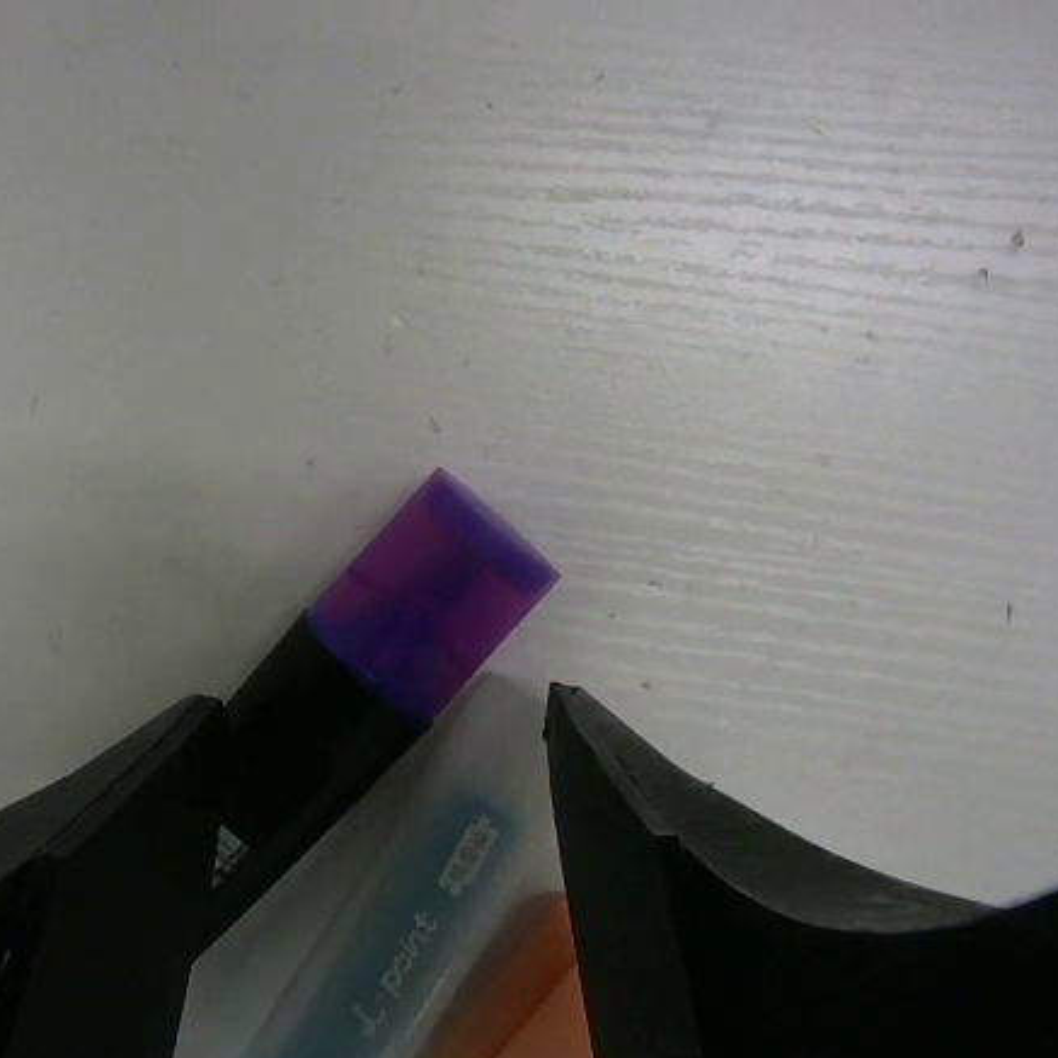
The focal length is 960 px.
the purple cap seen at (449, 579)_width: 3.3 cm
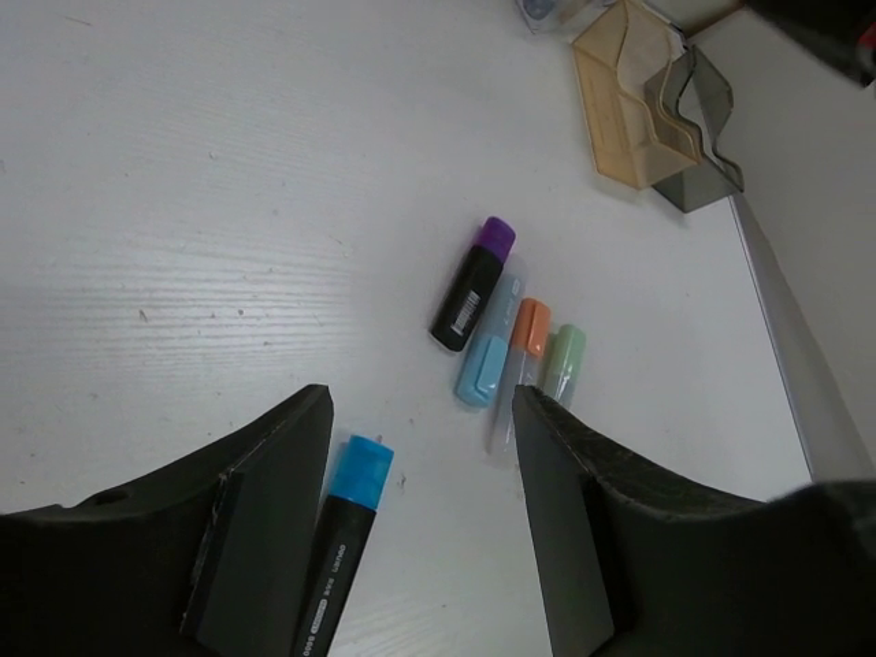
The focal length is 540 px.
the blue cap seen at (363, 468)_width: 2.4 cm
